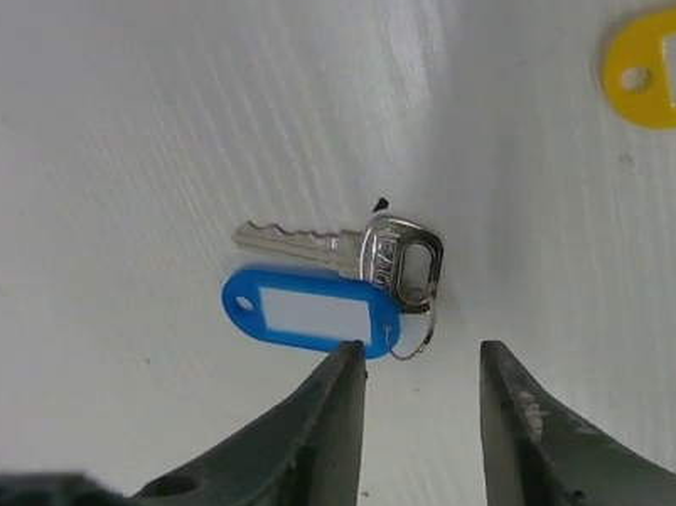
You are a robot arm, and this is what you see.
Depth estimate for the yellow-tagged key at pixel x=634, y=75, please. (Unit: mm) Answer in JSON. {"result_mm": 126}
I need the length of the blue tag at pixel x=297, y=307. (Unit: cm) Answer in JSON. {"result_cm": 4.8}
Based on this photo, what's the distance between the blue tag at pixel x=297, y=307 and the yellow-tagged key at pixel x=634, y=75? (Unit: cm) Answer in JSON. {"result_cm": 9.7}
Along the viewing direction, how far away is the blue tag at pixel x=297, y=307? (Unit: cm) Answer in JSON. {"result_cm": 16.9}
